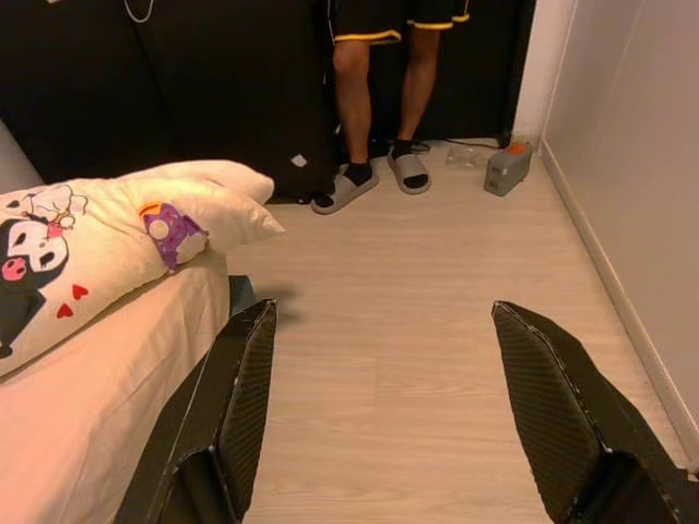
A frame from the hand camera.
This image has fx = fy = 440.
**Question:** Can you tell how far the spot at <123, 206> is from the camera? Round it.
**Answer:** 69 cm

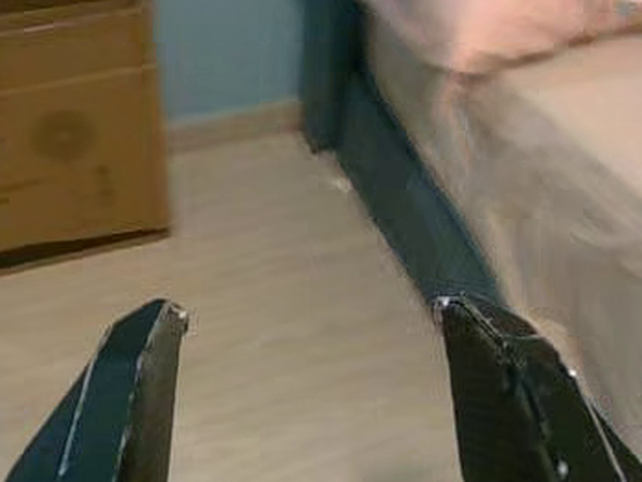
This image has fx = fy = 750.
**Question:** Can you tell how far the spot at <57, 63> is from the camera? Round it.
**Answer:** 87 cm

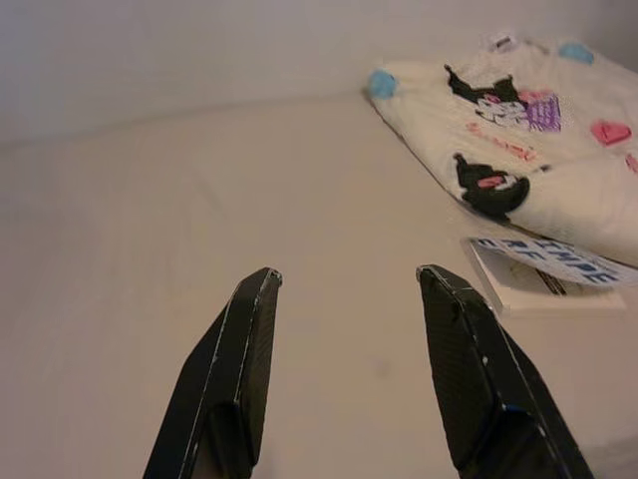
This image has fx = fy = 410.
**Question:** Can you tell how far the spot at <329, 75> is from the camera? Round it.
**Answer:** 96 cm

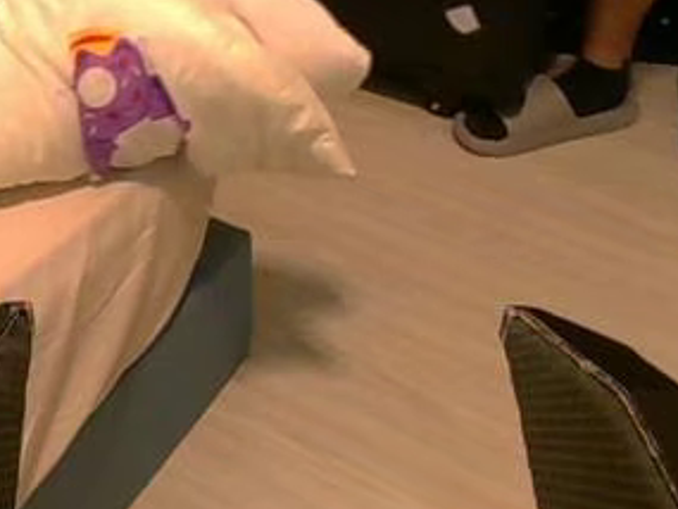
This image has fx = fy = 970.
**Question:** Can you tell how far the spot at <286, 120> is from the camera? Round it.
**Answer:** 76 cm

